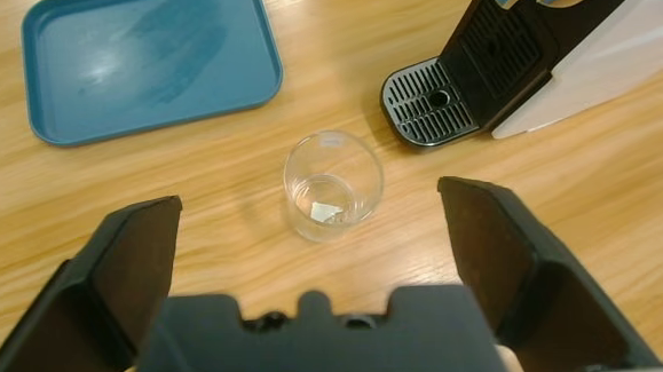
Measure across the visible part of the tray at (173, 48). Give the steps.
True size ≈ 24.0 cm
Opposite edges: (26, 78), (269, 27)
Size in the image = √((269 - 26)² + (78 - 27)²) = 248 px
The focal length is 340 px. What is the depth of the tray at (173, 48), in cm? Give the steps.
Distance = focal length × true size / size in the image = 340 × 24.0 / 248 = 32.9 cm
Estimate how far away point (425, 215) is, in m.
0.32
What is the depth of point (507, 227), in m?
0.08
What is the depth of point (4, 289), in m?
0.28
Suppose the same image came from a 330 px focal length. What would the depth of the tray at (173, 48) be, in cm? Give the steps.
Distance = focal length × true size / size in the image = 330 × 24.0 / 248 = 31.9 cm
